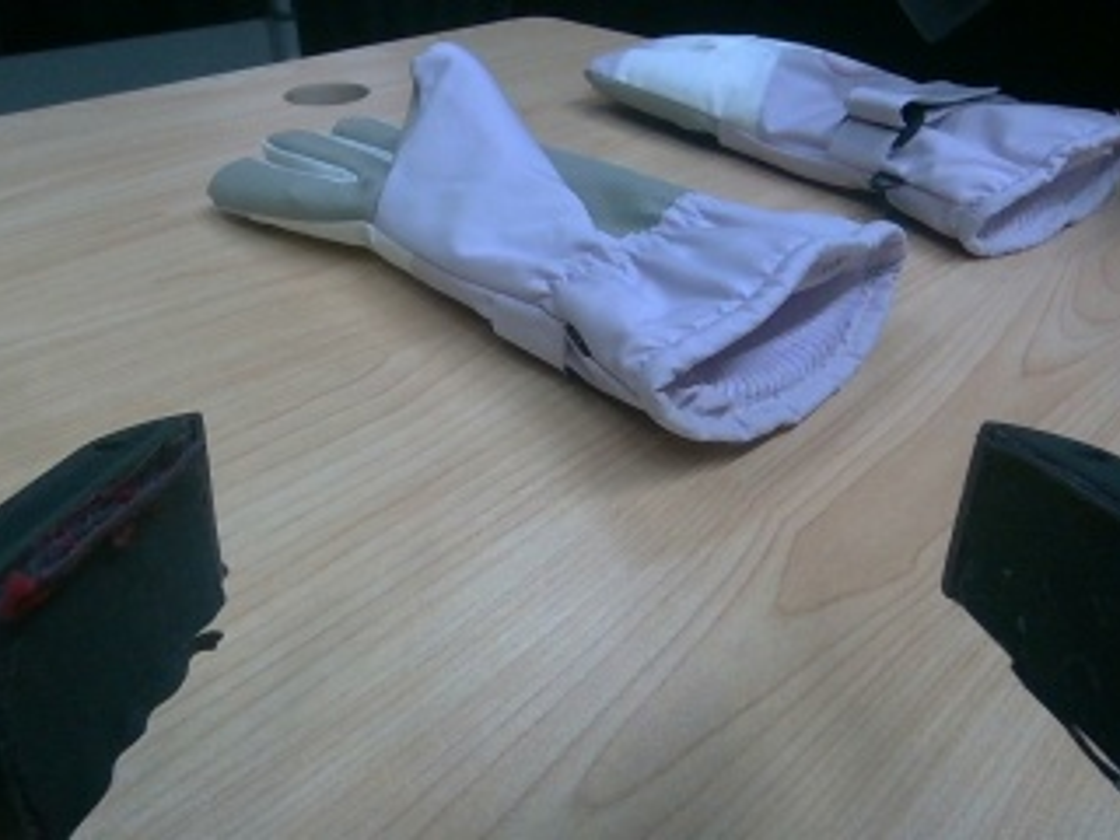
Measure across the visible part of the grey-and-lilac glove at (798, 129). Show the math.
Actual size ≈ 23.1 cm
Edge pixels: (596, 84), (1108, 198)
Size in pixels = √((1108 - 596)² + (198 - 84)²) = 525 px
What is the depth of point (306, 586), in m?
0.161
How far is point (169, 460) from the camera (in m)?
0.082
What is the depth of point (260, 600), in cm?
15.8
